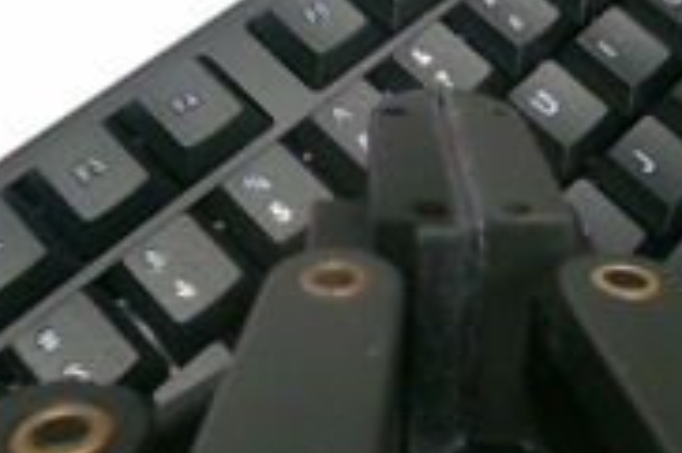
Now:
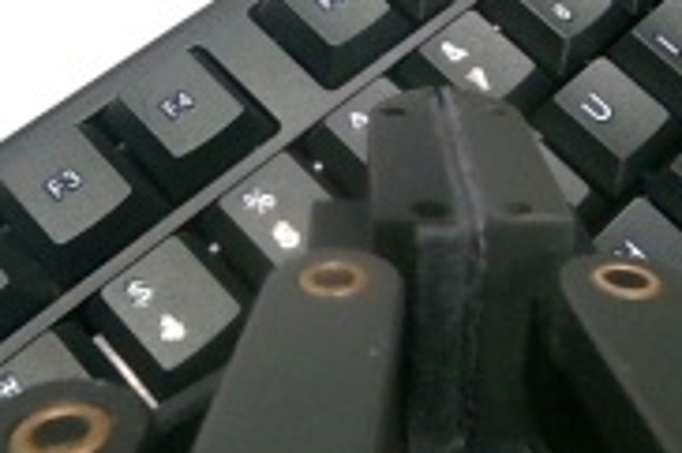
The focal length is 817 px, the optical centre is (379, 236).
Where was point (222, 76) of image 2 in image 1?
[224, 80]
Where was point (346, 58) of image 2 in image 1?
[330, 63]
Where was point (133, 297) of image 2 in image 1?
[150, 264]
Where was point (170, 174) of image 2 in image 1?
[179, 162]
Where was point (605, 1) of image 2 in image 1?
[553, 13]
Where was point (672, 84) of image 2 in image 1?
[611, 83]
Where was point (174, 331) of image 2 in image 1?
[186, 292]
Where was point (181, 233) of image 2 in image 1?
[191, 212]
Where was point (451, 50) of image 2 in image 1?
[419, 56]
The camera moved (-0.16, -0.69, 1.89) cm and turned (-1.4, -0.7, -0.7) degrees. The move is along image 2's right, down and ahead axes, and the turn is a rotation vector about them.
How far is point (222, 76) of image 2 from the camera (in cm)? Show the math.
Match in image 1: (224, 80)
Lens distortion: small
Without the rotation = (224, 80) rotated by (1.4, 0.7, 0.7) degrees = (236, 58)
Disparity in y = 58 − 76 = -18 px
Pixels from centre = 58 − 236 = -178 px
Depth = (focal length × move down − pixels from centre × move ahead) ÷ disparity = (817 × (-0.69) − (-178) × 1.89) ÷ (-18) = (-563.73 − (-336.42)) ÷ (-18) = -227.31 ÷ (-18) = 12.6 cm
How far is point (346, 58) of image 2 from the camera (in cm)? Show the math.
Match in image 1: (330, 63)
Lens distortion: small
Without the rotation = (330, 63) rotated by (1.4, 0.7, 0.7) degrees = (342, 42)
Disparity in y = 42 − 58 = -16 px
Pixels from centre = 42 − 236 = -194 px
Depth = (focal length × move down − pixels from centre × move ahead) ÷ disparity = (817 × (-0.69) − (-194) × 1.89) ÷ (-16) = (-563.73 − (-366.66)) ÷ (-16) = -197.07 ÷ (-16) = 12.3 cm
